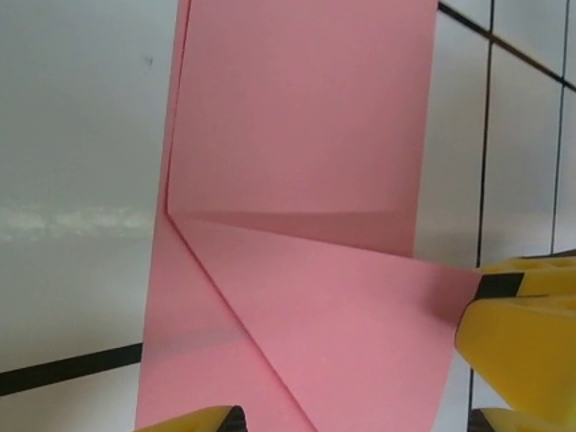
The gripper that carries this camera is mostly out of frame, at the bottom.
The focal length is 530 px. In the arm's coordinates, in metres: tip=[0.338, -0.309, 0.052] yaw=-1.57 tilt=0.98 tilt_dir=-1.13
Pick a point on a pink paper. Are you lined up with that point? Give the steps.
Pink paper: at (306, 90)
Where the gripper would land if lowered vertically: (205, 379)
Offset right in the image: about 0.033 m
Offset up in the image: about 0.068 m
Image right, in the arm's axes = (cos(yaw), sin(yaw)) = (cos(-1.57), sin(-1.57)) = (0.001, -1.000)
Image up, in the arm's axes = (-sin(yaw), cos(yaw)) = (1.000, 0.001)
Move = offset right * image right + offset up * image up = 0.033 * (0.001, -1.000) + 0.068 * (1.000, 0.001) = (0.068, -0.033) m
Goal = tip + move = (0.338, -0.309) + (0.068, -0.033) = (0.406, -0.342) m
Distance to move = sqrt(0.068^2 + (-0.033)^2) = 0.076 m
Lined up (within 0.02 m)? 0.076 >= 0.02, so no
